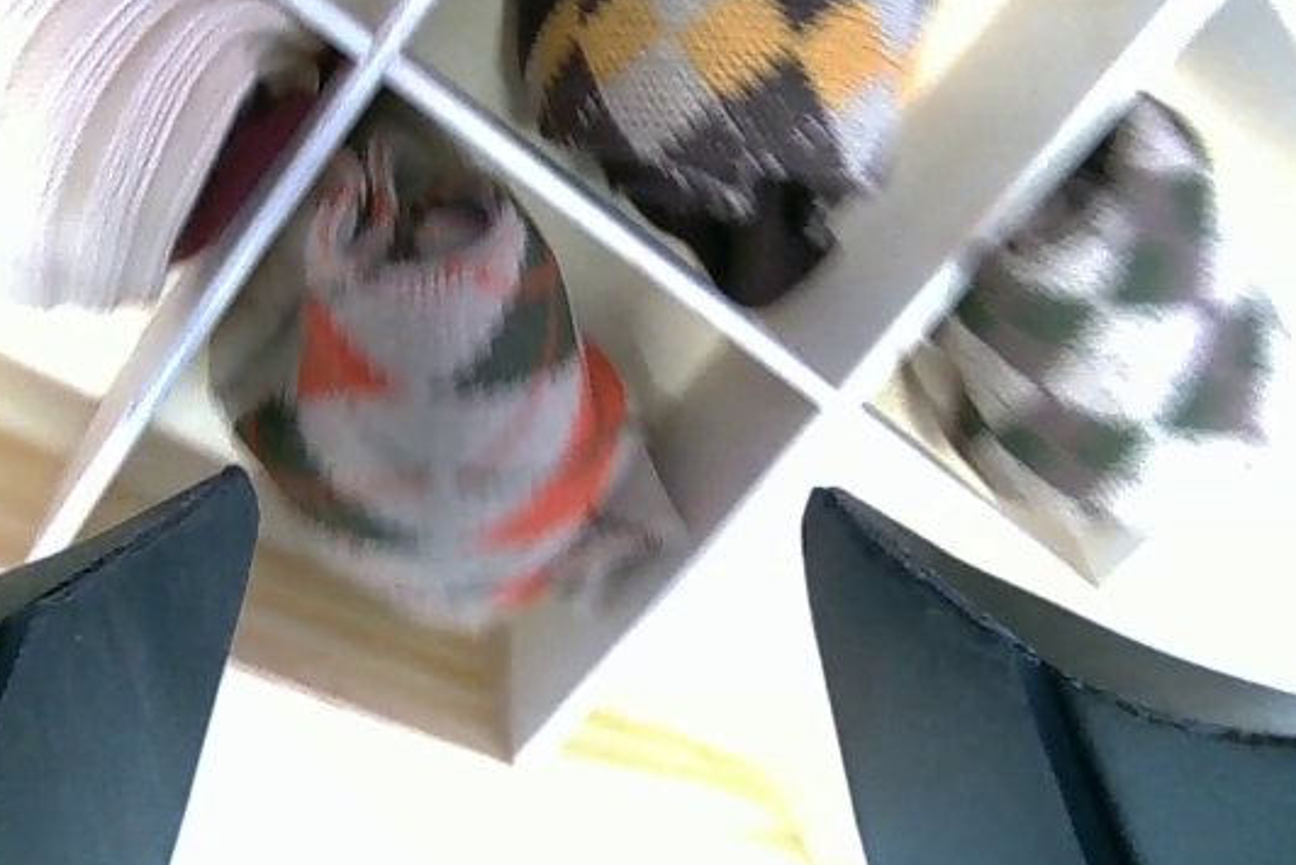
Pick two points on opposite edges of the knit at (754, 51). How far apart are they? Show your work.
Actual size ~ 6.6 cm
Endpoints: (520, 51), (912, 51)
Apparent size = 912 - 520 = 392 px
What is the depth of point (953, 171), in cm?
19.1
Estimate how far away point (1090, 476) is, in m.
0.197
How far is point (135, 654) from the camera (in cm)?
10.8
